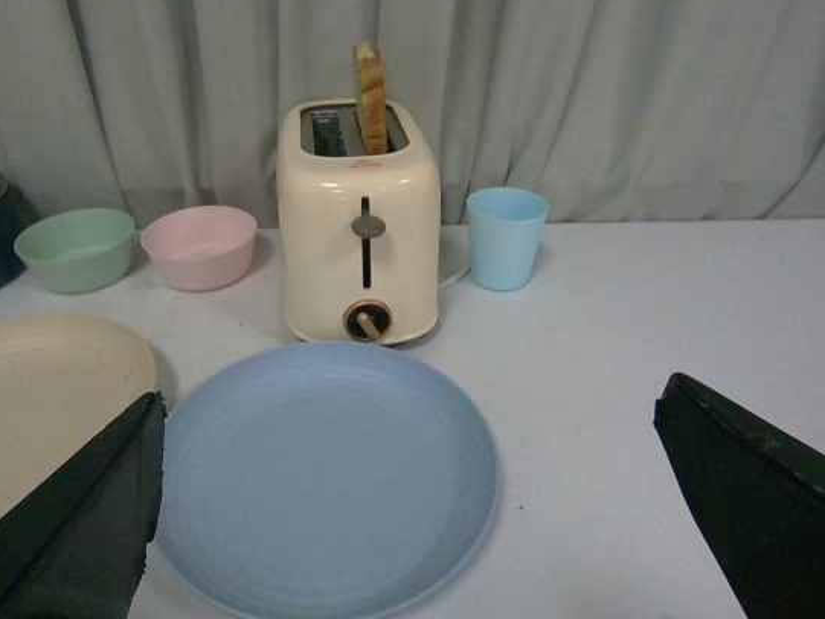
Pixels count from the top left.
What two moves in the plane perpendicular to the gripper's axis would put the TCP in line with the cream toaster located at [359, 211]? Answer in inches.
0.3 in to the right, 4.9 in down
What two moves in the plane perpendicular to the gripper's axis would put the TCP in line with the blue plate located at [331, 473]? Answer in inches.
0.5 in to the left, 10.2 in down
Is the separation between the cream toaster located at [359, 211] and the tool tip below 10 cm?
no
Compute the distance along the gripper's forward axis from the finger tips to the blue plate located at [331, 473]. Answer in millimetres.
205 mm
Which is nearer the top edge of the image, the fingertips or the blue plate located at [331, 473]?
the fingertips
